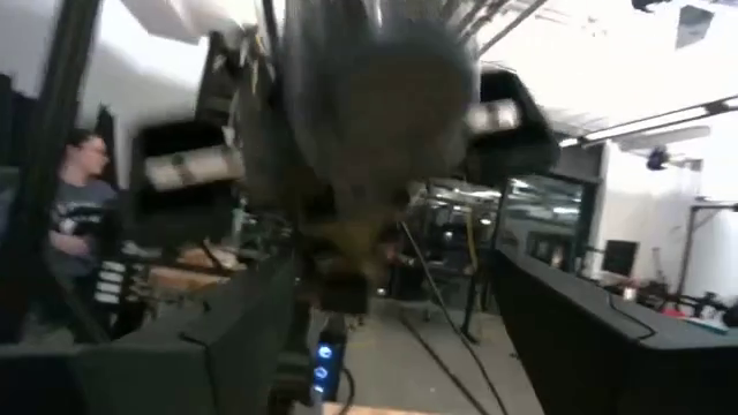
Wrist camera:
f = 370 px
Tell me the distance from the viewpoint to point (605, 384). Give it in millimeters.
The depth is 64 millimeters.
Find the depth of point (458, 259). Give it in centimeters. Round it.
Somewhere near 494 centimeters.
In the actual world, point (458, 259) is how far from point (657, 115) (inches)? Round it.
104 inches
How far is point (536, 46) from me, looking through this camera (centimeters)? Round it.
About 346 centimeters from the camera.
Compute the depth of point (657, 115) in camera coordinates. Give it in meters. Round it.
Close to 3.69 meters.
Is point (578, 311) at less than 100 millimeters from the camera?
Yes
